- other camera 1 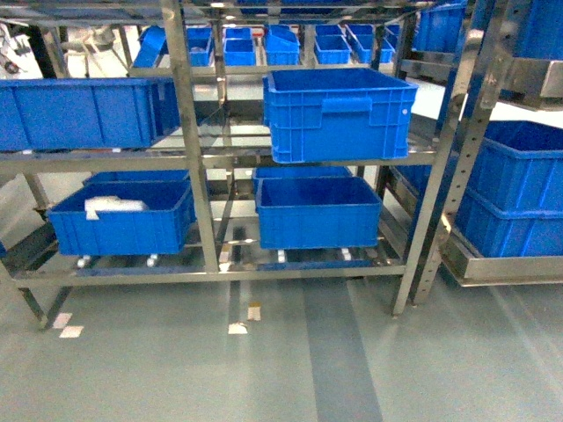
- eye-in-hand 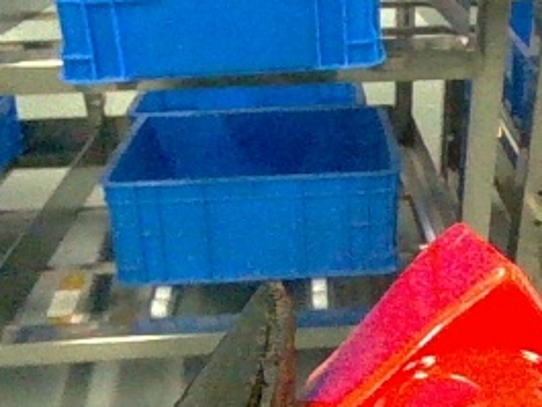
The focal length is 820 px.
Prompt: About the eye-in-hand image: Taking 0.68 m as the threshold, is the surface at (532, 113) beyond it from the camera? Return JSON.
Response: {"value": true}

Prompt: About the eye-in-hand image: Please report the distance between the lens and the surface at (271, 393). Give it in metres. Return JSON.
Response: {"value_m": 0.08}

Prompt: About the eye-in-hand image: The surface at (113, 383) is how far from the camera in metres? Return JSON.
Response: {"value_m": 1.47}

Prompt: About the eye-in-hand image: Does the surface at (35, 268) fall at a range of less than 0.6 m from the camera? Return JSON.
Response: {"value": false}

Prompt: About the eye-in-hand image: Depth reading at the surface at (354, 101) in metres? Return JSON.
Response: {"value_m": 1.48}

